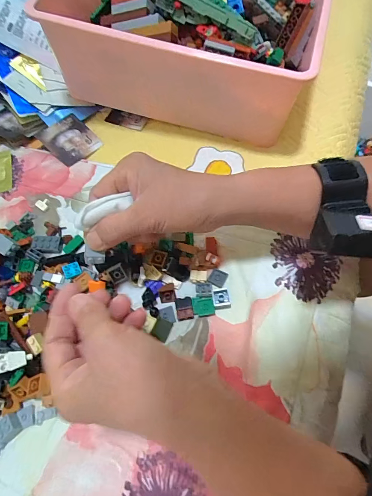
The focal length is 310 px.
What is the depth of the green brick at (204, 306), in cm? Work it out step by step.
Edges: (192, 307), (214, 307)
Real span: about 2.1 cm
Span in the image = 214 - 192 = 22 px
Distance = focal length * real span / span in the image = 310 * 2.1 / 22 = 29.6 cm
